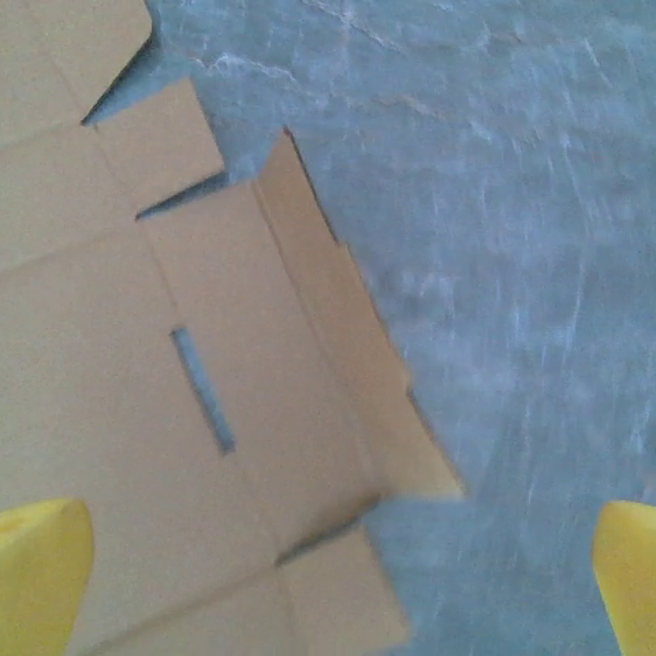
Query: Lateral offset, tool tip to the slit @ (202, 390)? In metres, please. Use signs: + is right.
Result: -0.062
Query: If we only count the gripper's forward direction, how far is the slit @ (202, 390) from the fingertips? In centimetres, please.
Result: 12.9
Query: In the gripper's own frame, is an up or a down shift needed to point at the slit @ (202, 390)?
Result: down
